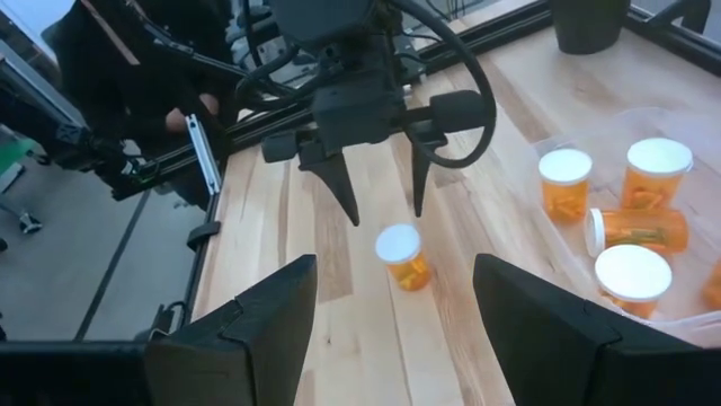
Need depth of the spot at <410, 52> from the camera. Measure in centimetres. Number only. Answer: 68.9
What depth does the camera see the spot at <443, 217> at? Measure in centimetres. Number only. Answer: 44.8
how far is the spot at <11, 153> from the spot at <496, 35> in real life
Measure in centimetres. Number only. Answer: 338.2
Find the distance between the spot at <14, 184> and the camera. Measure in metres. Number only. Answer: 3.166
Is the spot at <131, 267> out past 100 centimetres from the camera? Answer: Yes.
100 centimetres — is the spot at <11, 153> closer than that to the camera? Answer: No.
